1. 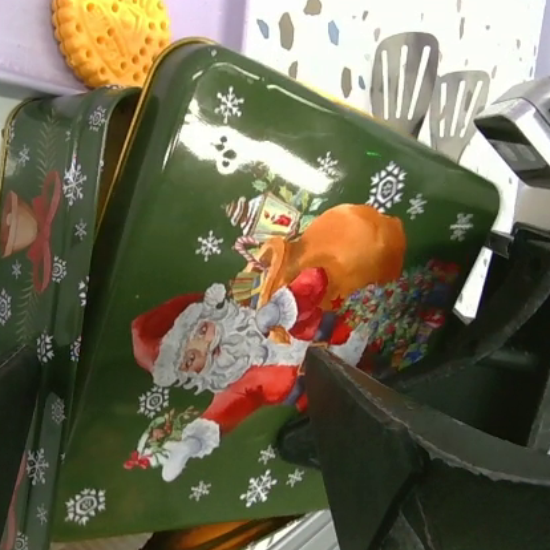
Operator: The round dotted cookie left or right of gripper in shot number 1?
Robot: Left.
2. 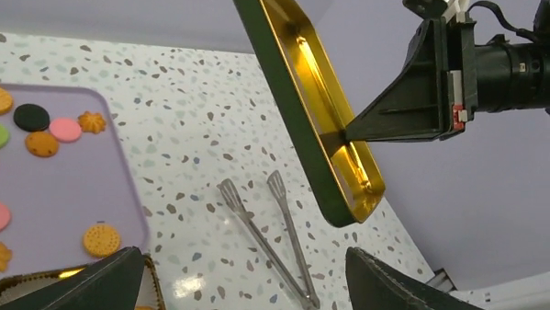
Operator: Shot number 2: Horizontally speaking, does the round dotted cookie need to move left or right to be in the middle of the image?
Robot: Right.
